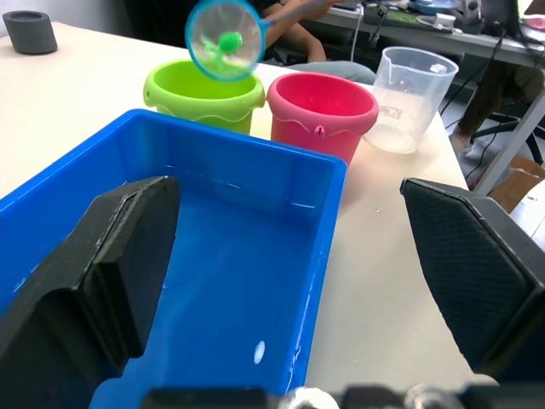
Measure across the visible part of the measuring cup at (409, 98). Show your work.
Physical size: about 13.7 cm
Edges: (394, 152), (423, 50)
Size in pixels = sqrt((423 - 394)^2 + (152 - 50)^2) = 106 px
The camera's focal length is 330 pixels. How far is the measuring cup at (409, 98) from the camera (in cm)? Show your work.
Distance from the camera = focal length * physical size / size in pixels = 330 * 13.7 / 106 = 42.7 cm
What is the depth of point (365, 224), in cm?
32.1
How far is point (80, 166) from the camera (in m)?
0.245
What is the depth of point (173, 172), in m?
0.316
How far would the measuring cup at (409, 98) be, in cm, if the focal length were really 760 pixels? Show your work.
Distance from the camera = focal length * physical size / size in pixels = 760 * 13.7 / 106 = 98.2 cm
